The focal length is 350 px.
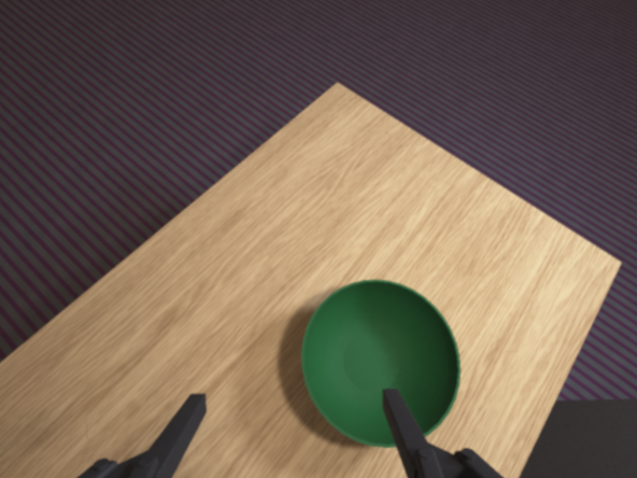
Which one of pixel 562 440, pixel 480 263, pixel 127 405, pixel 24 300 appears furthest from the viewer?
pixel 24 300

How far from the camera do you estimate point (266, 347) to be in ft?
1.493

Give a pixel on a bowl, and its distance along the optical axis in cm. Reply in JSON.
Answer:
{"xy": [378, 355], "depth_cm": 45.3}

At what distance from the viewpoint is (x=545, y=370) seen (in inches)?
18.05

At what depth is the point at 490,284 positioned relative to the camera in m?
0.507

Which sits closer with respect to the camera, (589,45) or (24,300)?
(24,300)

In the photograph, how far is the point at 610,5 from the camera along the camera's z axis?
1.962 meters

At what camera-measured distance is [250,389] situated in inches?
17.04

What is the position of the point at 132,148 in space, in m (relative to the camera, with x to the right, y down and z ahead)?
(-0.730, -0.358, 1.389)

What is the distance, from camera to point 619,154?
4.911 feet

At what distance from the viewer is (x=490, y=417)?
1.416ft

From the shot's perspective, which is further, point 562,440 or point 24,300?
point 24,300

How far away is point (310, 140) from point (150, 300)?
0.355m

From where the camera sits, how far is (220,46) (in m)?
1.663

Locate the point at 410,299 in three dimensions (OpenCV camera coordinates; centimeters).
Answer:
(11.6, 7.6, 44.0)

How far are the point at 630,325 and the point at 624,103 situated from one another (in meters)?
1.095

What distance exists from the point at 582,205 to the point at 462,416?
132.6cm

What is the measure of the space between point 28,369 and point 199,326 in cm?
20.5
